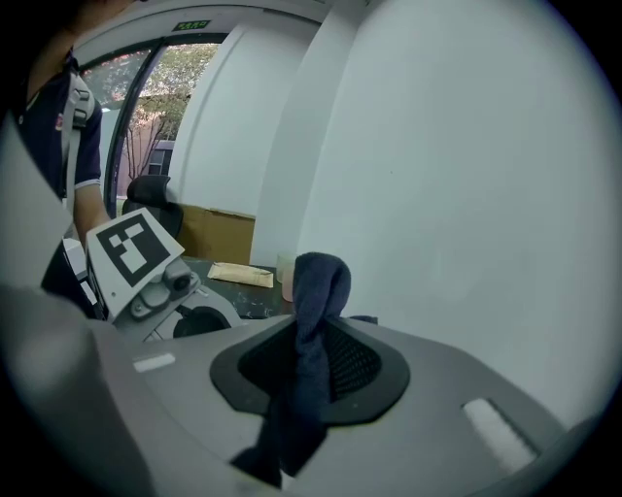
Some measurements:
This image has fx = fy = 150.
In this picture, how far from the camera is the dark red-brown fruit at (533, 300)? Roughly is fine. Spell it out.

Not found.

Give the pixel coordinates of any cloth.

(313, 330)

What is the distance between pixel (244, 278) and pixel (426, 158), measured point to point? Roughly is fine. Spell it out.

Fifty-three centimetres.

